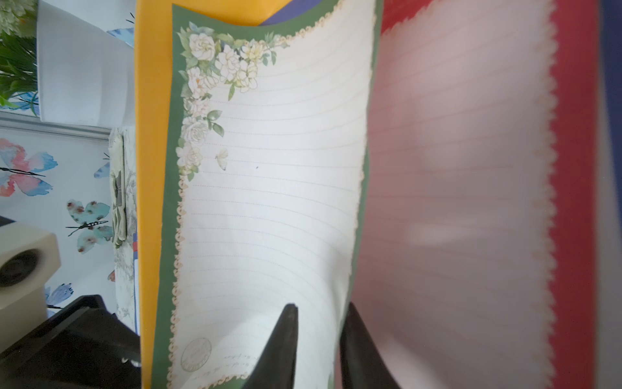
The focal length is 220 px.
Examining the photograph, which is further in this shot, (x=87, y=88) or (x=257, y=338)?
(x=87, y=88)

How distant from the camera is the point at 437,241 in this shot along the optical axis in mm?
85

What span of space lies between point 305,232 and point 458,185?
0.07 m

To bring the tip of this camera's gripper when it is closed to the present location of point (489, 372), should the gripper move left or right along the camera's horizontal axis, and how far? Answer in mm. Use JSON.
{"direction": "right", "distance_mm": 60}

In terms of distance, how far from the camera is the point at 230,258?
13.4 cm

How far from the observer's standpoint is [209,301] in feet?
0.43

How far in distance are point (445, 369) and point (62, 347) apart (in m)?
0.20

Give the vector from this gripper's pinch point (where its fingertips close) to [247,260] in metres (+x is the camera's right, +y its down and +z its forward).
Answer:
(-0.041, -0.012, 0.039)

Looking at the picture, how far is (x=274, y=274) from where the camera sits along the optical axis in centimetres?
13.1

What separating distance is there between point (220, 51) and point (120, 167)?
593 millimetres

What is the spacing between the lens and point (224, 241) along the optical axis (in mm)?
134

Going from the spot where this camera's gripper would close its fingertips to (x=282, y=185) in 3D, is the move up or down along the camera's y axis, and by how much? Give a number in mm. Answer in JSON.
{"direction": "up", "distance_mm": 55}

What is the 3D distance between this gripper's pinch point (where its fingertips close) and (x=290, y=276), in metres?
0.04

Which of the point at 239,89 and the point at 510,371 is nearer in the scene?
the point at 510,371

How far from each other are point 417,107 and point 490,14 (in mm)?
32

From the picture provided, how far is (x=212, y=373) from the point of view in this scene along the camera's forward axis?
13.1cm

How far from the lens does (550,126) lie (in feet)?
0.20

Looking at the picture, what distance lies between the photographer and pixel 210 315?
13.2 centimetres

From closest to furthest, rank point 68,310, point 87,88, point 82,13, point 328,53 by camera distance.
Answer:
point 328,53 → point 68,310 → point 87,88 → point 82,13

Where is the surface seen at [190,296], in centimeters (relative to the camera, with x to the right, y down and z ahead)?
(-7.2, 5.7, 12.8)

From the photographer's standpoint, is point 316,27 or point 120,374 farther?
point 120,374

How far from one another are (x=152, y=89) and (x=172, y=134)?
2.6 centimetres

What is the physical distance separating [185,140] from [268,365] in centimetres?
11.7

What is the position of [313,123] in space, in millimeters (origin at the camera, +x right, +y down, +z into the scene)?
(0, -34, 114)

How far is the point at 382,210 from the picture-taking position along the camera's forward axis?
0.10m

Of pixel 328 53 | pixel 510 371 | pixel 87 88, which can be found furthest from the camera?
pixel 87 88

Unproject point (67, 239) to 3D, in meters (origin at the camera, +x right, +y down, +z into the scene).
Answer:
(-0.700, 0.124, 0.619)
